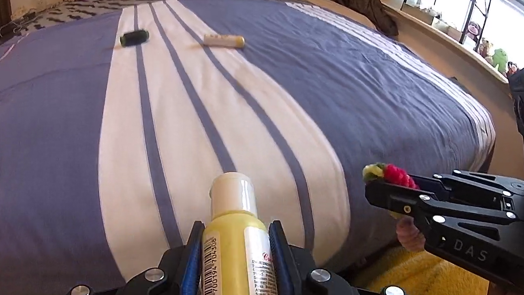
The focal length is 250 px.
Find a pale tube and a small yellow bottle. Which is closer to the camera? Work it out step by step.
Pale tube: pixel (224, 40), depth ≈ 36.9 cm
Small yellow bottle: pixel (238, 270), depth ≈ 8.5 cm
Comparison: 8.5 < 36.9
Answer: small yellow bottle
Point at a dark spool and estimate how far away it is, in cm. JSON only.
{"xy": [133, 38], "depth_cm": 38.3}
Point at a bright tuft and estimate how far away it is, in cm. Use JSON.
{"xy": [390, 177], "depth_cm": 15.4}
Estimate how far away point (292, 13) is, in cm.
71.2
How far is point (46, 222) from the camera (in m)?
0.143
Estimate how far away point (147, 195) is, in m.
0.169
